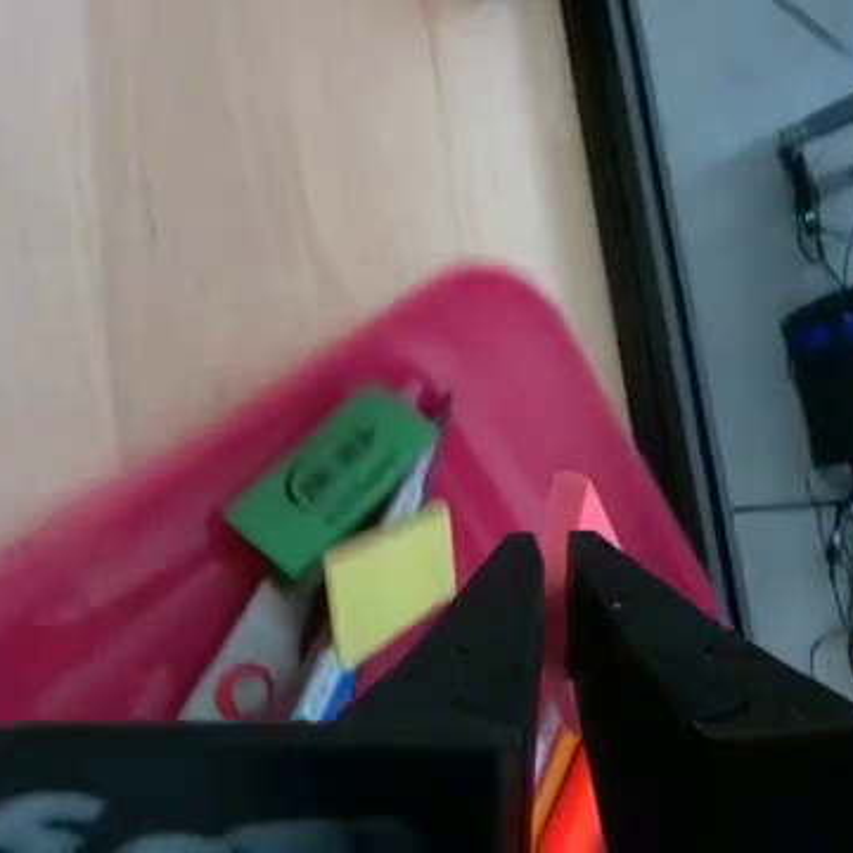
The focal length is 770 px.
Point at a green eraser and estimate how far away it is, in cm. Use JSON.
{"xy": [332, 482], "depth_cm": 15.5}
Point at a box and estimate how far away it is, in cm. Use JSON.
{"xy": [69, 619], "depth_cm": 13.3}
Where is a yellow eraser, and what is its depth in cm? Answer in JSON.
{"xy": [392, 581], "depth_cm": 15.3}
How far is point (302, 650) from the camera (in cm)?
15.1
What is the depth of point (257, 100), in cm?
18.0
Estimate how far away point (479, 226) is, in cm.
22.2
